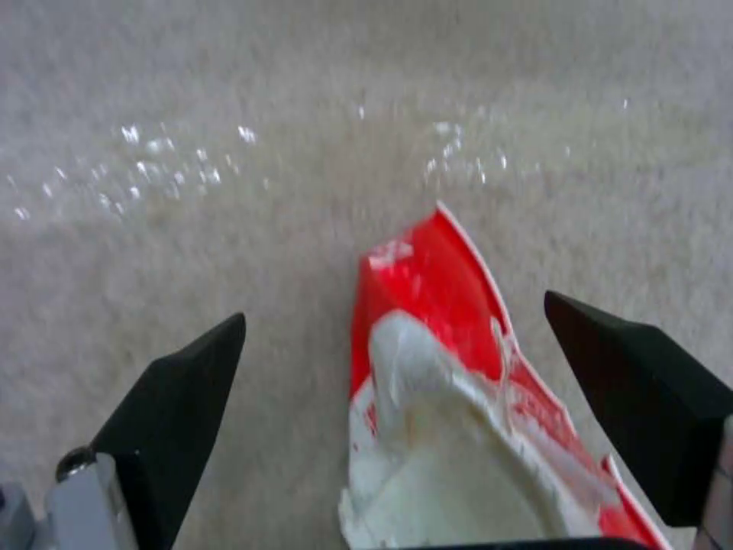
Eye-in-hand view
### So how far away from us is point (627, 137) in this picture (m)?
0.243 meters

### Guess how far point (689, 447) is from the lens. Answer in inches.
2.9 inches

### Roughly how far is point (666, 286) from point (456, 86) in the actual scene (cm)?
14.2 centimeters

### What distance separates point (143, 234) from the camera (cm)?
15.7 centimeters

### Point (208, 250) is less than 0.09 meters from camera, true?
No

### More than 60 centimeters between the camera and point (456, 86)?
No

